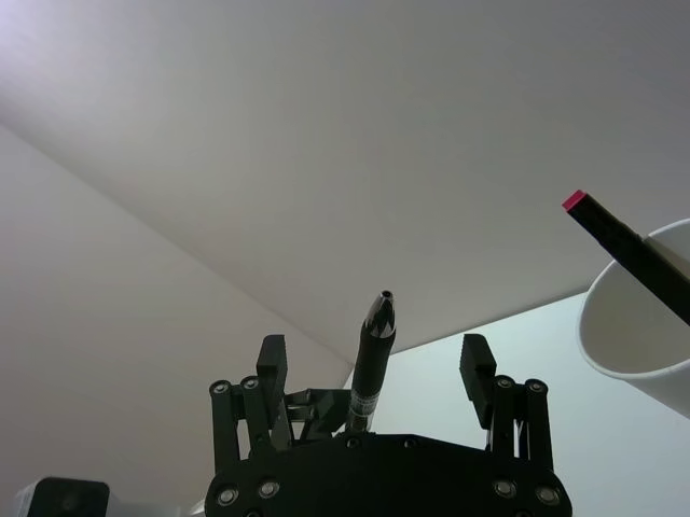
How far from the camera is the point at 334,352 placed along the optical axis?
941 millimetres

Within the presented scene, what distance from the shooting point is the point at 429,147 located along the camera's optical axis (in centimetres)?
38.9

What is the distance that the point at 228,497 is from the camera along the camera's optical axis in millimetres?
107

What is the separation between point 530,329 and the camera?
18.49 inches

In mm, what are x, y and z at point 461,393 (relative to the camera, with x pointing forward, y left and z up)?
(509, -139, -163)

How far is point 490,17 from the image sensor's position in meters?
0.279

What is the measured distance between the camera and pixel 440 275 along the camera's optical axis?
0.540 m

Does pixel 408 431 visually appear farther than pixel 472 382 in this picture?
Yes

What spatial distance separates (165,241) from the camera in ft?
2.931

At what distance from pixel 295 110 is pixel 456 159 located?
172mm

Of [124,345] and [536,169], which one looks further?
[124,345]

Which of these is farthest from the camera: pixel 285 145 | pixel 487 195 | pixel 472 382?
pixel 285 145

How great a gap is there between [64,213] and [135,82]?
0.441 meters

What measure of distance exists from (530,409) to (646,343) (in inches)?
5.11

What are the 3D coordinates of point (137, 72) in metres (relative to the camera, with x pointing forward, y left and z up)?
(0.516, 0.258, 0.229)

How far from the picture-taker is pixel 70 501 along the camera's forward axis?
22.1 cm

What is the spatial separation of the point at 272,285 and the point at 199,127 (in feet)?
1.191

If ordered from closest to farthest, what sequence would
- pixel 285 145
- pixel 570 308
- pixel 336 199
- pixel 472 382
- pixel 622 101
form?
pixel 472 382 < pixel 622 101 < pixel 570 308 < pixel 285 145 < pixel 336 199

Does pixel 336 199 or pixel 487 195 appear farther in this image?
pixel 336 199

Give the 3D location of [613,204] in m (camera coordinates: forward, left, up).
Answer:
(0.341, -0.217, 0.044)

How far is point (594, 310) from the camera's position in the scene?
0.230 metres

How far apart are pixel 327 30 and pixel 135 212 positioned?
2.287ft

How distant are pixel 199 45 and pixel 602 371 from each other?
447 mm
